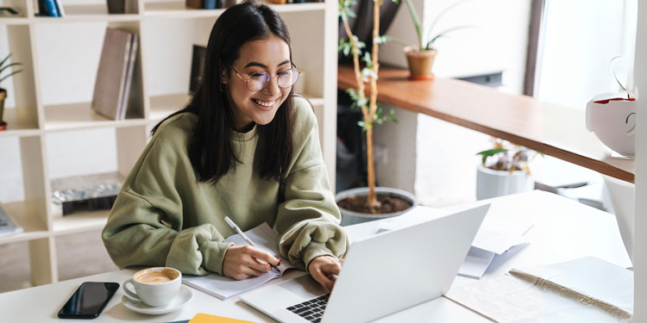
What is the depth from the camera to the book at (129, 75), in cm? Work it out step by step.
Edge pixels: (133, 32), (123, 119)
True span across the line of sight ≈ 31.1 cm
Apparent span = √((133 - 123)² + (119 - 32)²) = 88 px
Focal length ≈ 710 px
Distance from the camera = focal length · true span / apparent span = 710 · 31.1 / 88 = 250.9 cm
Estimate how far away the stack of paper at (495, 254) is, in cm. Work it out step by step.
Edge pixels: (464, 277), (532, 223)
True span across the line of sight ≈ 18.9 cm
Apparent span = √((532 - 464)² + (277 - 223)²) = 87 px
Distance from the camera = focal length · true span / apparent span = 710 · 18.9 / 87 = 154.2 cm
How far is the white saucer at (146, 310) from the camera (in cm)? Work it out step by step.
Edge pixels: (121, 303), (193, 294)
True span across the line of sight ≈ 12.9 cm
Apparent span = √((193 - 121)² + (303 - 294)²) = 73 px
Distance from the camera = focal length · true span / apparent span = 710 · 12.9 / 73 = 125.5 cm
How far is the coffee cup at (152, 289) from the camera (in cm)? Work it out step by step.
Edge pixels: (122, 285), (181, 285)
True span across the line of sight ≈ 10.5 cm
Apparent span = 181 - 122 = 59 px
Distance from the camera = focal length · true span / apparent span = 710 · 10.5 / 59 = 126.4 cm
